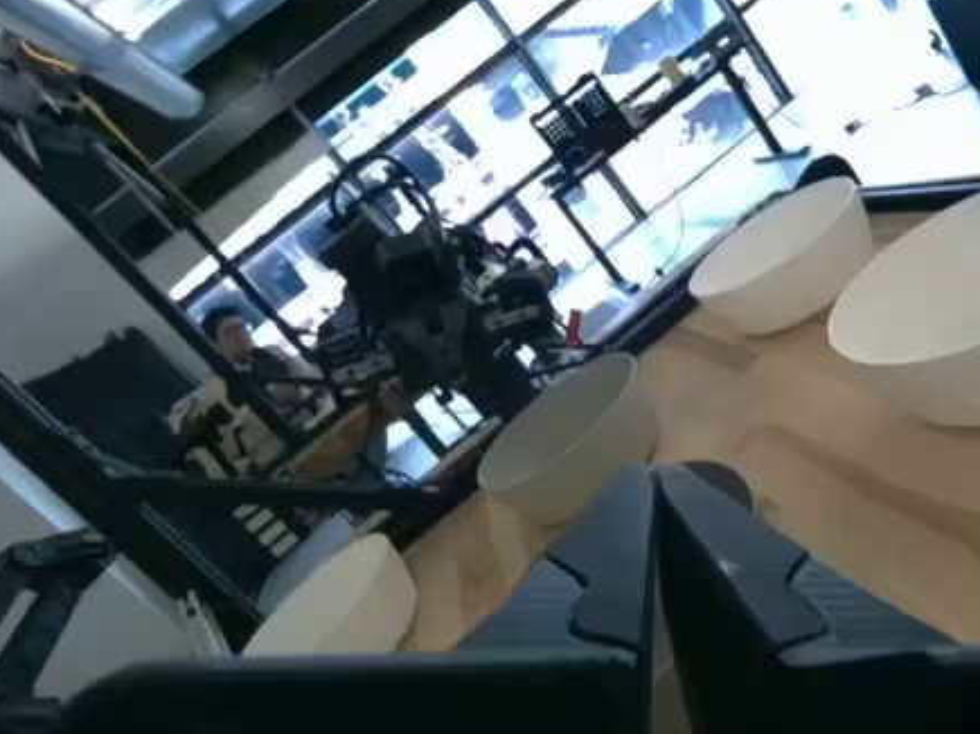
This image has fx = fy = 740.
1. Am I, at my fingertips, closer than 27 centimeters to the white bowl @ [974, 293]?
no
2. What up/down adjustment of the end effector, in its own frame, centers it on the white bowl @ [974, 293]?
5.5 centimeters down
